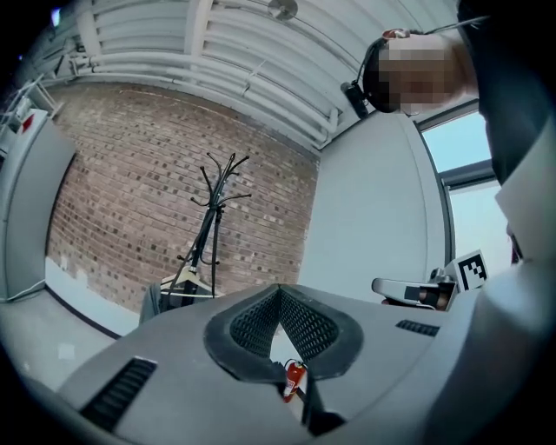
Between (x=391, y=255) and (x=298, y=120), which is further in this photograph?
(x=298, y=120)

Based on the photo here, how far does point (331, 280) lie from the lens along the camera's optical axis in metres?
0.986

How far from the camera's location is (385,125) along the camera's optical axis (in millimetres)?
907

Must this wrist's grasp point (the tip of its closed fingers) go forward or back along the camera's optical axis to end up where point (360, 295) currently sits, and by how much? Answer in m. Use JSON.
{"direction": "forward", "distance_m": 0.636}

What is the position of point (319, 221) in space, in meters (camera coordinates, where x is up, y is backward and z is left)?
(-0.004, -1.321, -0.435)

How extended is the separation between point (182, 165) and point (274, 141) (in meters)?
0.974

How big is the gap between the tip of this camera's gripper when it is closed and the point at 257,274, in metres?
1.087

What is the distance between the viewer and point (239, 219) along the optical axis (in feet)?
3.550

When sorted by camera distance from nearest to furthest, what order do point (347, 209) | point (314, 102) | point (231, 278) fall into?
point (231, 278) < point (347, 209) < point (314, 102)

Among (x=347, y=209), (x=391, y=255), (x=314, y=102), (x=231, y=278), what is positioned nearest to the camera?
(x=391, y=255)

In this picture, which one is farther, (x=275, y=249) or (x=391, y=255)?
(x=275, y=249)

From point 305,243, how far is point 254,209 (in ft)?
2.108

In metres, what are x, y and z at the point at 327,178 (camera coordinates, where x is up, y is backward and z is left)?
(0.485, -1.412, -0.582)

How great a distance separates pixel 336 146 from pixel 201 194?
63.29 inches

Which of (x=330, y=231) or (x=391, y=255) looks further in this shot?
(x=330, y=231)

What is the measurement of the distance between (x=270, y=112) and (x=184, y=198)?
3.927ft

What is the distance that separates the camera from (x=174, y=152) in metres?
0.873

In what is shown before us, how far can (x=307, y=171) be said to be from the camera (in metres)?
1.496

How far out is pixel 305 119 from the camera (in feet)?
4.115

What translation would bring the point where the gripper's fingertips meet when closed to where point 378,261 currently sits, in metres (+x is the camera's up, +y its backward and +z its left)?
(-0.220, -0.627, -0.674)

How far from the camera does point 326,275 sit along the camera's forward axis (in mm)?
1045

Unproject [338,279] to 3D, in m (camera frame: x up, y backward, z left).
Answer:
(-0.468, -0.938, -0.486)

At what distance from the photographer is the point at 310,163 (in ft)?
5.060

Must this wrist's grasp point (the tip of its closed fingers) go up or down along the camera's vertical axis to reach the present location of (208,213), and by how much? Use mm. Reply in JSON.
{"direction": "up", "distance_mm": 95}

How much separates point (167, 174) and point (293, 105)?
126.1 centimetres

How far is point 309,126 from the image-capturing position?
1.190 meters

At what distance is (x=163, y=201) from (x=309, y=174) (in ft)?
4.922
